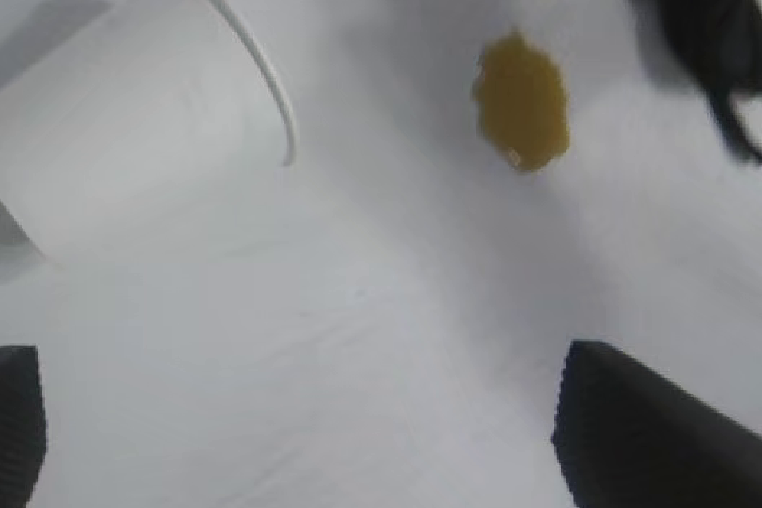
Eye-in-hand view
The overall length of the stain seen at (523, 100) works out to 5.5 cm.
Going straight from the white paper cup seen at (127, 111) to the stain seen at (523, 100) covers 16.8 cm.
From where the picture was taken, the white paper cup seen at (127, 111) is about 18.1 cm away.
The z-distance from the camera to the stain seen at (523, 100) is 28.9 cm.
